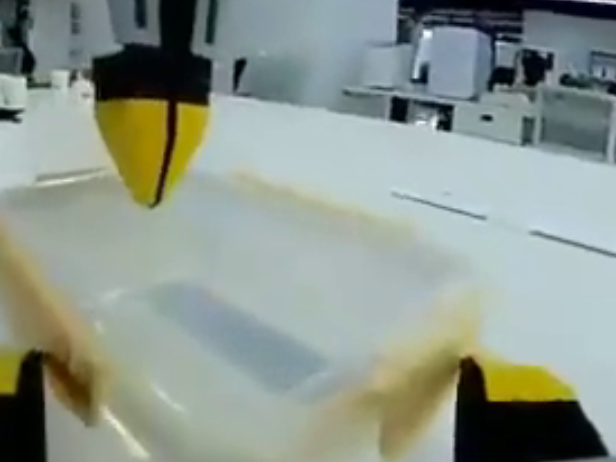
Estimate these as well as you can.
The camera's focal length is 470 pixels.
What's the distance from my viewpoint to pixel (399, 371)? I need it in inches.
4.6 inches
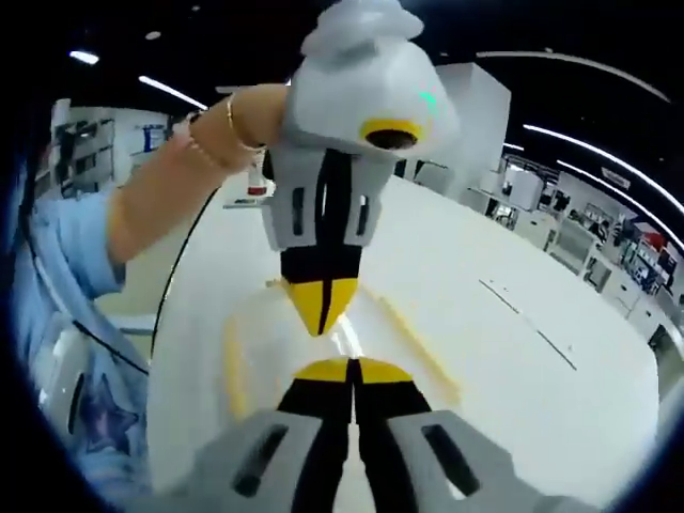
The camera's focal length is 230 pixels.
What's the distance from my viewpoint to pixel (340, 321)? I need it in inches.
7.4 inches
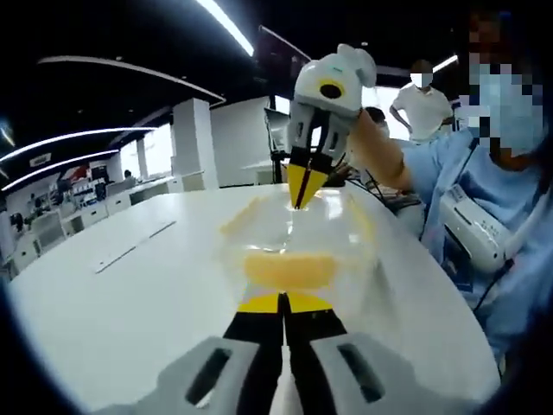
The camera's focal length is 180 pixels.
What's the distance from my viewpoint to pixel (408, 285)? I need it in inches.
6.1 inches
